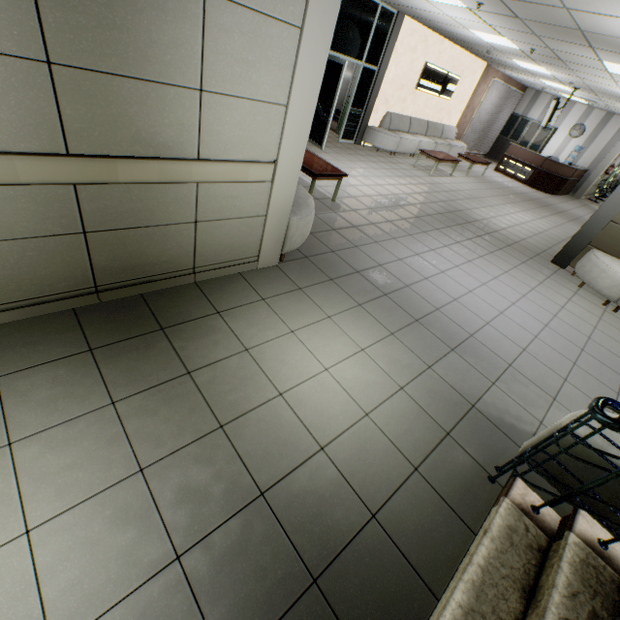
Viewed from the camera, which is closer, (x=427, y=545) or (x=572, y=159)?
(x=427, y=545)

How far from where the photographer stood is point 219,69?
2078 millimetres

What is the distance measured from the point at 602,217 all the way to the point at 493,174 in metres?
8.96

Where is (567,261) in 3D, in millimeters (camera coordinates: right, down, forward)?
(5286, -1005, 6371)

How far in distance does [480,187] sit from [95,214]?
38.4 ft

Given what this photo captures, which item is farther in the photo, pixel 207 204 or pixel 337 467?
pixel 207 204

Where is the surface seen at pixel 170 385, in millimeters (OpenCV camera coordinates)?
(-998, 535, 2211)

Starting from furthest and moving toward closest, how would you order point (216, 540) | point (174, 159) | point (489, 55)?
point (489, 55)
point (174, 159)
point (216, 540)

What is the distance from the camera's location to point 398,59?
920cm

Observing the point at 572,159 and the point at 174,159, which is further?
the point at 572,159

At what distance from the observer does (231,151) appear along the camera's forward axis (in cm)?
249

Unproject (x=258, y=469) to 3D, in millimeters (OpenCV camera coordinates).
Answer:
(-326, 1002, 1949)

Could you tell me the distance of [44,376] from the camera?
2020 mm

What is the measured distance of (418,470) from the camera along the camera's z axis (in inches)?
88.0

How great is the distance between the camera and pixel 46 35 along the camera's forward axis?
152 cm

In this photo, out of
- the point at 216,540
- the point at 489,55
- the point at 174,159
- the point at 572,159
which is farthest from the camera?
the point at 572,159

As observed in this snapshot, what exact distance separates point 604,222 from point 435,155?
5275 millimetres

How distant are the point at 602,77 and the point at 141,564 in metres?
11.9

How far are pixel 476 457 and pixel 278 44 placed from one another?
343 centimetres

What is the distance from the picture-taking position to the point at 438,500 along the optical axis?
211 cm

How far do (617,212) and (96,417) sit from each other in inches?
325

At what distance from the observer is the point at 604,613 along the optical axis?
1.55m

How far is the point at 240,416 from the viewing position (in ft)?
7.15
